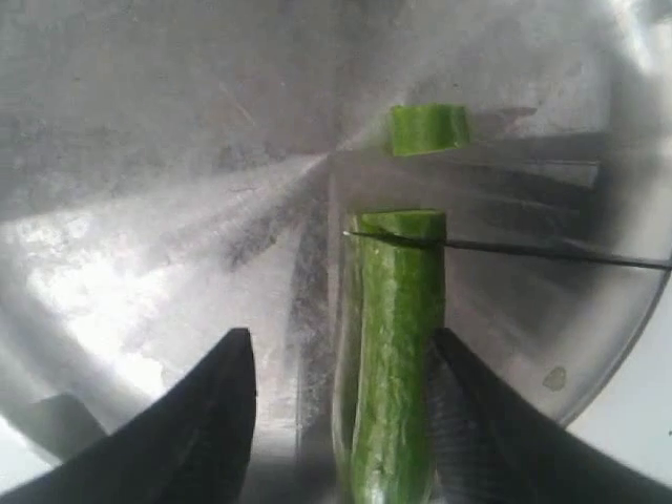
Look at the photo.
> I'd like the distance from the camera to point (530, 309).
About 191 mm.
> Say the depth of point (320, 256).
About 177 mm.
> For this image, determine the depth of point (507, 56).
About 183 mm.
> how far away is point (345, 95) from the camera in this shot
About 175 mm.
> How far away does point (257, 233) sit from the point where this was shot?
About 173 mm.
